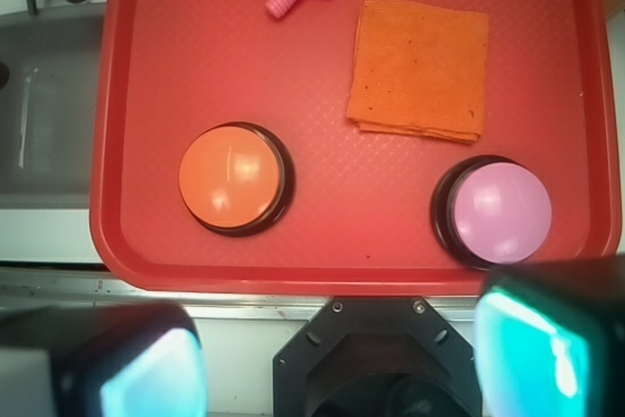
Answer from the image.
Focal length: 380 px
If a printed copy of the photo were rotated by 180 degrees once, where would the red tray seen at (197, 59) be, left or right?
Right.
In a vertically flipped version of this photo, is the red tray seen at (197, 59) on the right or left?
Left.
